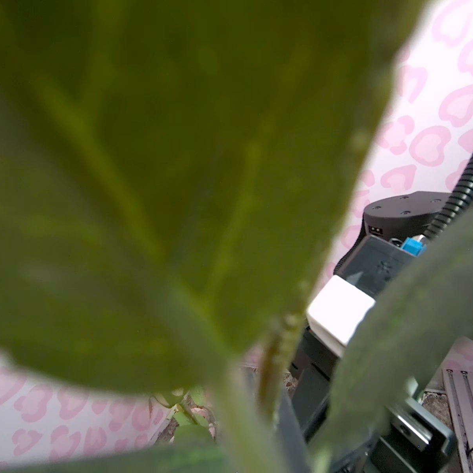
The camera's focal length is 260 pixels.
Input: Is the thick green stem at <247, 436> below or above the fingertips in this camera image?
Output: below
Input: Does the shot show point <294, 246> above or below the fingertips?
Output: above
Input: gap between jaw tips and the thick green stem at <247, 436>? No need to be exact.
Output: 32 mm
